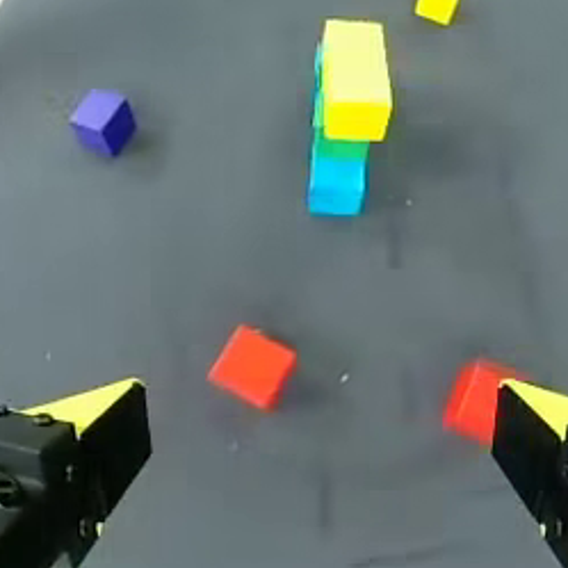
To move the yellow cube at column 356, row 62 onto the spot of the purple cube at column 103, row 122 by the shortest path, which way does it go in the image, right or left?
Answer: Left
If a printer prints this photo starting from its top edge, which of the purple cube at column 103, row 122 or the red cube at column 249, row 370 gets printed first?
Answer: The purple cube
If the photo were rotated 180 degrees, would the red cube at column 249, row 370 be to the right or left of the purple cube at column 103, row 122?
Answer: Left
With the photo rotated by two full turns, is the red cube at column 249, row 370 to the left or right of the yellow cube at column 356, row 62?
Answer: Left
